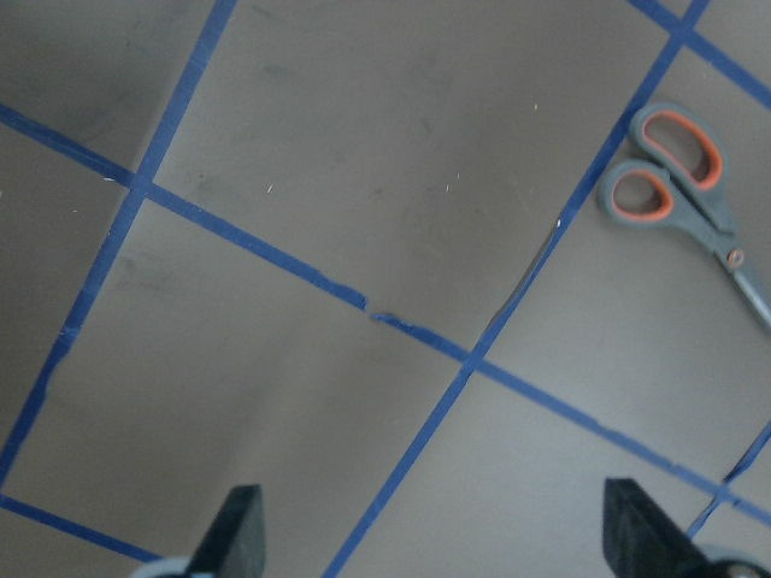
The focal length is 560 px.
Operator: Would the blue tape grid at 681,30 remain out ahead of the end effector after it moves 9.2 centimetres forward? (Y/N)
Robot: Y
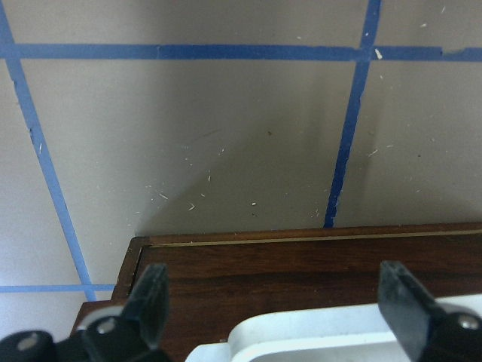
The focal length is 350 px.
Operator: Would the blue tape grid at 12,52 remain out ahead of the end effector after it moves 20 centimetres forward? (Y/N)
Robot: N
